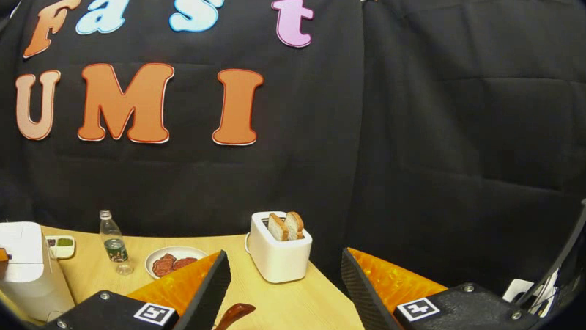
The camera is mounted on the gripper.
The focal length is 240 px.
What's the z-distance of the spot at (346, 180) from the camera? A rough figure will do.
105 centimeters

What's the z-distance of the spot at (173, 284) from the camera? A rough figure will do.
9 centimeters

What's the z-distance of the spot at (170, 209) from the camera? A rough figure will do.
77 centimeters

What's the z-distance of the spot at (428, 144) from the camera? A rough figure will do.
75 centimeters

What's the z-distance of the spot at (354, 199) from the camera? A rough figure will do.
103 centimeters

